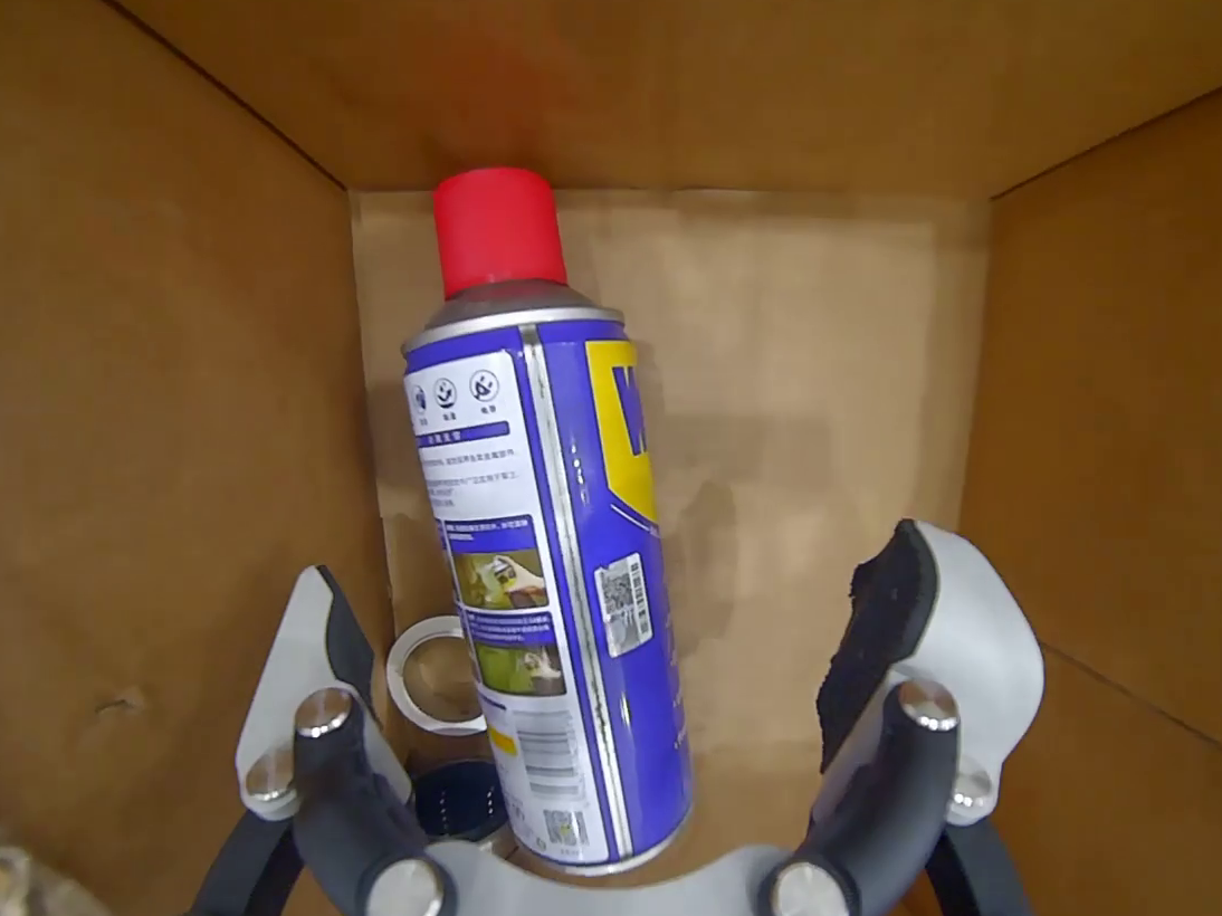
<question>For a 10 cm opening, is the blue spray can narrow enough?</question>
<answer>yes</answer>
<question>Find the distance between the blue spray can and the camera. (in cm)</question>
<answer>~13.4 cm</answer>
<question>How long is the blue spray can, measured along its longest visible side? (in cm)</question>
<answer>~19.4 cm</answer>
